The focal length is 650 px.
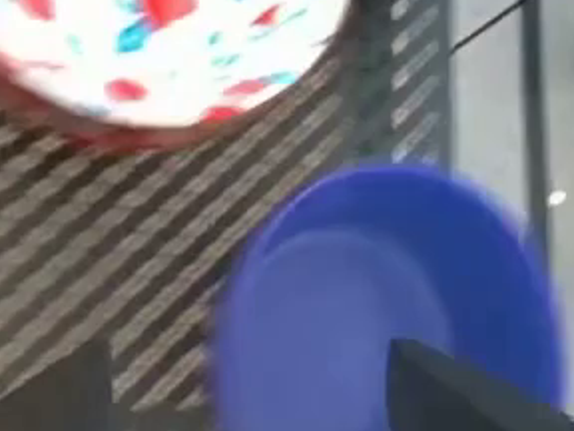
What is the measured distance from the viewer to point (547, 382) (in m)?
0.216

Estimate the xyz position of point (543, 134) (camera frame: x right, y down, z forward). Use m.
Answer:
(0.636, -0.200, 1.756)

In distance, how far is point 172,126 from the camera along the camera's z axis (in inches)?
6.17

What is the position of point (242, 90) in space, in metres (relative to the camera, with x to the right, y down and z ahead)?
(-0.012, -0.031, 0.164)

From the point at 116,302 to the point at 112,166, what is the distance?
47 millimetres

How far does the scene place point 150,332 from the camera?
0.703 feet

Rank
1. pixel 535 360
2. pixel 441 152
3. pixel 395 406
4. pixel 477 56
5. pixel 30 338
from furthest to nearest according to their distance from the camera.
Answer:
pixel 477 56 > pixel 441 152 > pixel 535 360 > pixel 30 338 > pixel 395 406

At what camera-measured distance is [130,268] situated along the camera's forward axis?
8.45 inches

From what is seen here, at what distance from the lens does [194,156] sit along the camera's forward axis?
233 mm

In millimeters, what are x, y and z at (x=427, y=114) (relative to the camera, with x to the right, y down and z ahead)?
(57, -41, 282)

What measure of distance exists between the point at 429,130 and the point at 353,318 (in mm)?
93

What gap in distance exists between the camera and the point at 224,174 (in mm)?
237

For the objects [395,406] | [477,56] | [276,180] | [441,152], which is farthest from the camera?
[477,56]

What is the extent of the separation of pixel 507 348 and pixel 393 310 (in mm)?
39

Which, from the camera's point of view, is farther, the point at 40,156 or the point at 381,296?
the point at 381,296

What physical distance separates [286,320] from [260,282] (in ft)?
0.054

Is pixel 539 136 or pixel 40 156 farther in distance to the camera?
pixel 539 136

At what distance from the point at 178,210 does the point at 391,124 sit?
99 mm

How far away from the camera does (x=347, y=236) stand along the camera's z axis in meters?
0.233

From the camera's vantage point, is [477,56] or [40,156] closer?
[40,156]

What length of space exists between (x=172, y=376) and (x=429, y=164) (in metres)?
0.137

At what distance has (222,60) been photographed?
17.3 cm

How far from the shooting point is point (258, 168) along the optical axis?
24.4cm
